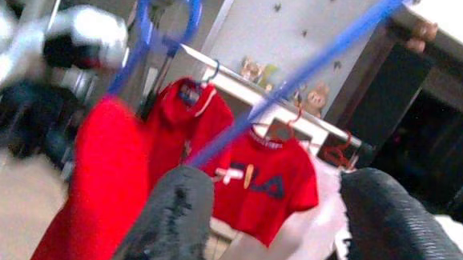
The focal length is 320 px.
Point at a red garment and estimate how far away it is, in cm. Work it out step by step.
Pixel: (276, 187)
Edges: (243, 231), (294, 139)
Apparent size = sqrt((294 - 243)^2 + (231 - 139)^2) = 105 px
True size ≈ 31.7 cm
Distance from the camera = focal length * true size / apparent size = 320 * 31.7 / 105 = 96.6 cm
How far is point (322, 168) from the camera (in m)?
1.028
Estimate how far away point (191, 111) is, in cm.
93.2
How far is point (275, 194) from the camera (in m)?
0.945
